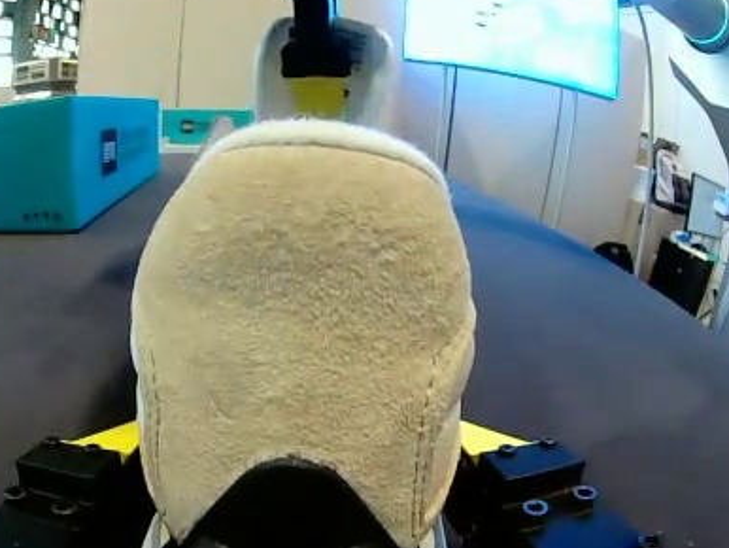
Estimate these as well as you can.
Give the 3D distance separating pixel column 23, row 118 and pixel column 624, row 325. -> Approximately 589mm
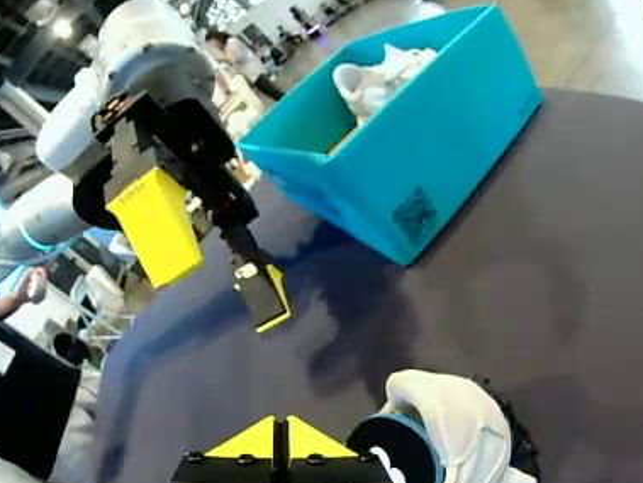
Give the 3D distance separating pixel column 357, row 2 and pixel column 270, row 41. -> Approximately 2026mm
